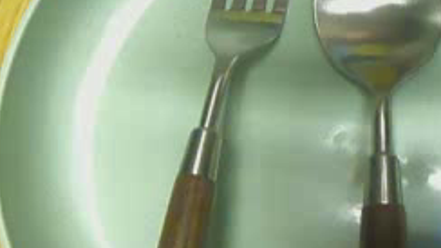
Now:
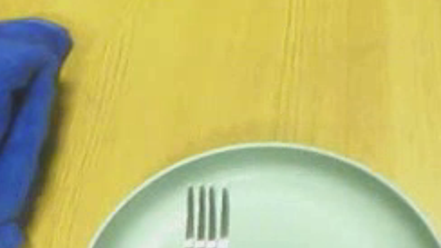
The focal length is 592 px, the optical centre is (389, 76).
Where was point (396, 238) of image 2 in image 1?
out of view
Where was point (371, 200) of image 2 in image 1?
out of view
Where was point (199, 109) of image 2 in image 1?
out of view
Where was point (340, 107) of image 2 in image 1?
out of view
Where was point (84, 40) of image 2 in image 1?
out of view
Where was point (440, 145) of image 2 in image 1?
out of view
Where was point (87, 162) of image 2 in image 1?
out of view
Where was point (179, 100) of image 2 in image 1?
out of view
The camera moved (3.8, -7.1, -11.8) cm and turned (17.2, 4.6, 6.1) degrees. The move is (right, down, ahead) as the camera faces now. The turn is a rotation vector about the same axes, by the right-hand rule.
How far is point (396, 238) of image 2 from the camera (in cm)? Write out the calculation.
Same point in image 1: out of view, so can't triangulate
Depth by eye ~ 27.4 cm
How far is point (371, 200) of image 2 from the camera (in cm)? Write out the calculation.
Same point in image 1: out of view, so can't triangulate
Depth by eye ~ 28.2 cm
